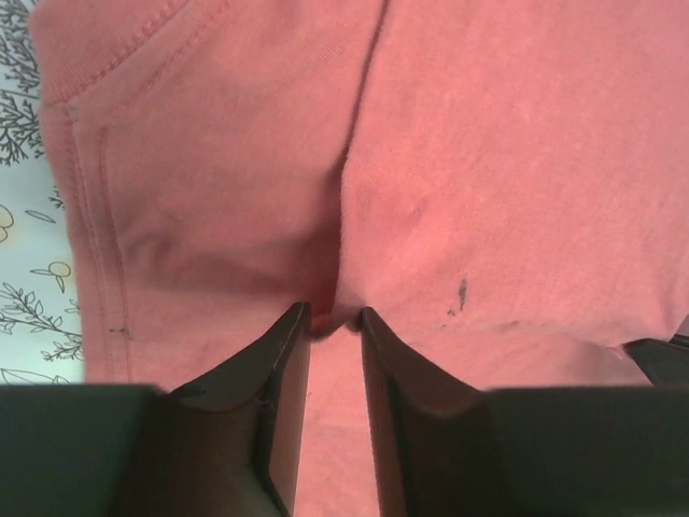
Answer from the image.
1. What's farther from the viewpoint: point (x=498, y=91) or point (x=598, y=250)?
I think point (x=598, y=250).
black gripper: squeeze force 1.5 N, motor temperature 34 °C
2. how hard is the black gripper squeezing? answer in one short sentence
the black gripper's squeeze force is 1.5 N.
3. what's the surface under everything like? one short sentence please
it's a white surface printed with dark leafy sprigs and little yellowish berries.
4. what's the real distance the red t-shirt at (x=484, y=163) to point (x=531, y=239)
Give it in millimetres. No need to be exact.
It's about 40 millimetres.
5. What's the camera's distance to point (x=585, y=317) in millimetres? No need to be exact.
Somewhere near 194 millimetres.
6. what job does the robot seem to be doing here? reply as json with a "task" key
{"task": "folding or handling a garment"}
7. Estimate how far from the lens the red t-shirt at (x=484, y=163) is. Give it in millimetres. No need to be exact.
149 millimetres, roughly.
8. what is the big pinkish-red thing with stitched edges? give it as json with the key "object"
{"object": "a piece of clothing, maybe a t-shirt"}
